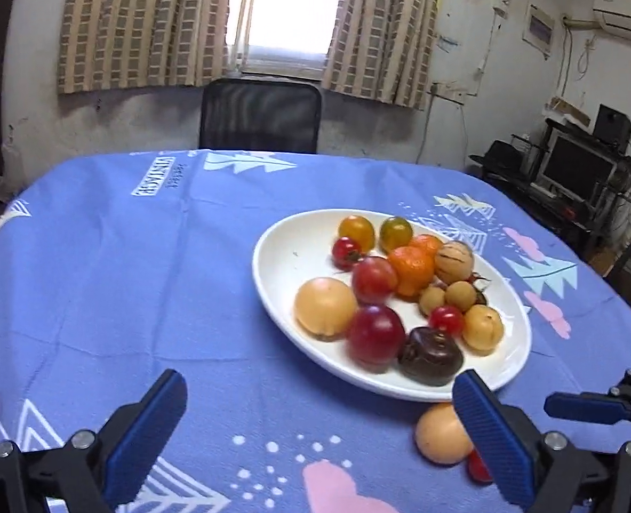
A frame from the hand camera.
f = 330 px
**Question:** Tell me the distance from the viewpoint to the point at x=314, y=178. No need to be exact. Tell me briefly.
**Answer:** The depth is 533 millimetres.

**Question:** In terms of depth, which comes first from the camera: the point at x=391, y=187 or the point at x=596, y=199? Tell me briefly.
**Answer:** The point at x=391, y=187.

**Question:** Determine whether the point at x=221, y=448 is located at a distance greater than 80 millimetres from the camera. Write 1 for yes and 0 for no.
**Answer:** 1

**Question:** How far is the point at x=378, y=449 from me, looking through this camera? No need to be exact. Tell me briefly.
**Answer:** 171 millimetres from the camera.

**Question:** Who is nearer to the camera, the point at x=365, y=333 or the point at x=294, y=49? Tell me briefly.
**Answer:** Going with the point at x=365, y=333.

